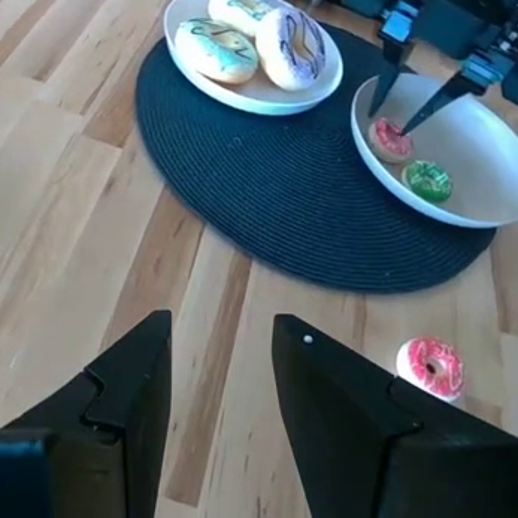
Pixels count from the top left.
- Could you tell me the side and height adjustment to line the gripper up with the frosted donut near column 290, row 41?
[A] 9 cm to the right and 9 cm down
[B] 9 cm to the left and 9 cm down
[C] 9 cm to the right and 9 cm up
[D] 9 cm to the left and 9 cm up
- [C] 9 cm to the right and 9 cm up
- Is the round white plate near column 256, row 97 at a distance of less than 26 cm from the tips of the gripper fingers?
[A] Yes
[B] No
- [B] No
- Given the gripper's current pointing direction, how far ahead of the fingertips is the frosted donut near column 290, row 41?
[A] 381 cm
[B] 88 cm
[C] 42 cm
[D] 183 cm
- [C] 42 cm
